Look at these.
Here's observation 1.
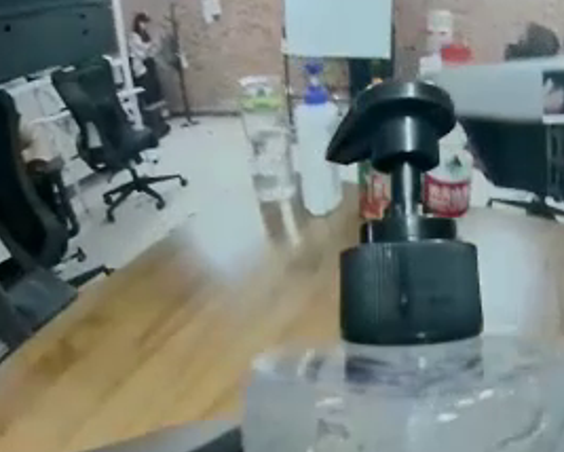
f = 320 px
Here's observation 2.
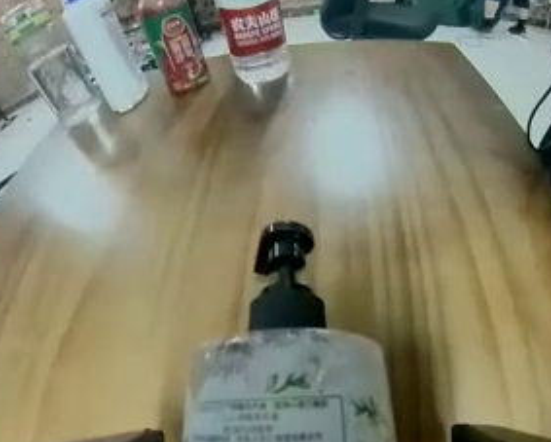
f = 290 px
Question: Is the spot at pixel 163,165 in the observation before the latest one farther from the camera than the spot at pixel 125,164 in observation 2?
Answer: Yes.

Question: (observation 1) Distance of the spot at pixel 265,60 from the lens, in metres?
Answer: 4.63

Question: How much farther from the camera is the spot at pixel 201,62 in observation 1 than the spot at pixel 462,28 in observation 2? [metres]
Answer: 3.02

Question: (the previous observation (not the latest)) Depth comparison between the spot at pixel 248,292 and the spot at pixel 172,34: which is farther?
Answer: spot at pixel 172,34

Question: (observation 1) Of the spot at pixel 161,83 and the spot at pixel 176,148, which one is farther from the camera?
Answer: spot at pixel 161,83

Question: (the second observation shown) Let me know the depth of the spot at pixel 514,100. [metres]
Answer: 1.49

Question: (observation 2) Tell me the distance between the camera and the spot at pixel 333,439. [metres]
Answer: 0.06

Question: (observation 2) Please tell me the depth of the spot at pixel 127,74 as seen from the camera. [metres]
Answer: 0.37

